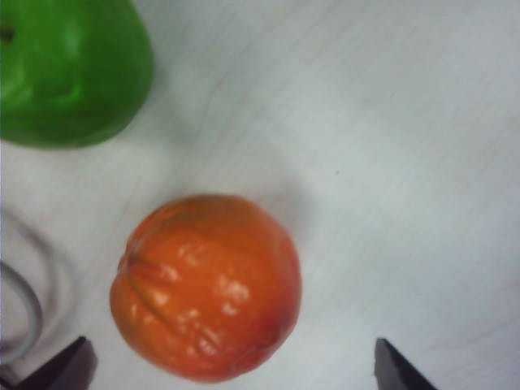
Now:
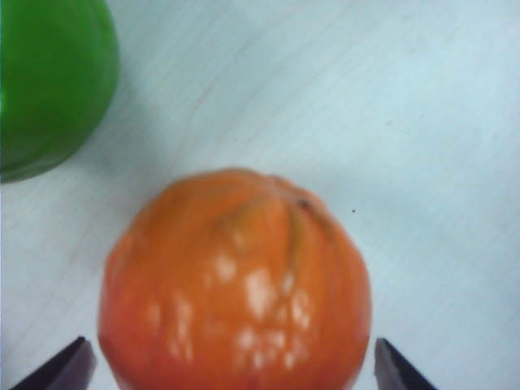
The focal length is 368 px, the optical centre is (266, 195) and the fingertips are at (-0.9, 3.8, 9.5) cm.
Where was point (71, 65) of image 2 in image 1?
[120, 68]
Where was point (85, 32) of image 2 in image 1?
[128, 45]
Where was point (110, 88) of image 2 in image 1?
[147, 82]
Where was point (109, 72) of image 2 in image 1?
[145, 71]
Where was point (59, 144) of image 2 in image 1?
[114, 119]
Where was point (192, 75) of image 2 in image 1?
[208, 71]
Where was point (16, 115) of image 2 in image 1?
[87, 101]
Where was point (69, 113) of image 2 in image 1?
[119, 99]
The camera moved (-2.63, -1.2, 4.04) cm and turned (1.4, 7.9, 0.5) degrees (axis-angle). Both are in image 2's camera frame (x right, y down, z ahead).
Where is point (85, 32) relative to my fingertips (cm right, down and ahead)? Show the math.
Same point in image 1: (128, 45)
Lens distortion: small
Without the rotation = (128, 45) rotated by (-1.4, -7.9, -0.5) degrees = (67, 48)
Parallax in x = 67 - 85 = -18 px
Pixels from centre = 67 - 266 = -199 px
Depth = (focal length · move right - pixels from centre · move ahead) / parallax = (368 · (-2.63) - (-199) · 4.04) / (-18) = (-967.84 - (-803.96)) / (-18) = -163.88 / (-18) = 9.1 cm
Right of the camera = (x - centre x) · depth / focal length = (85 - 266) · 9.1 / 368 = -4.5 cm
Down from the camera = (y - centre y) · depth / focal length = (32 - 195) · 9.1 / 368 = -4.0 cm
Offset = (right, down, depth) - fingertips = (-4.5, -4.0, 9.1) - (-0.9, 3.8, 9.5) = (-3.6, -7.8, -0.4) cm
Would the fingertips close on that exact spot? no
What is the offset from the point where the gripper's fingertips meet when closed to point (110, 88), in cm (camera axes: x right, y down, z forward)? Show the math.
Same point in image 1: (147, 82)
Lens distortion: small
Without the rotation = (147, 82) rotated by (-1.4, -7.9, -0.5) degrees = (88, 87)
Parallax in x = 88 - 110 = -22 px
Pixels from centre = 88 - 266 = -178 px
Depth = (focal length · move right - pixels from centre · move ahead) / parallax = (368 · (-2.63) - (-178) · 4.04) / (-22) = (-967.84 - (-719.12)) / (-22) = -248.72 / (-22) = 11.3 cm
Right of the camera = (x - centre x) · depth / focal length = (110 - 266) · 11.3 / 368 = -4.8 cm
Down from the camera = (y - centre y) · depth / focal length = (88 - 195) · 11.3 / 368 = -3.3 cm
Offset = (right, down, depth) - fingertips = (-4.8, -3.3, 11.3) - (-0.9, 3.8, 9.5) = (-3.9, -7.1, 1.8) cm
Would the fingertips close on that exact spot? no
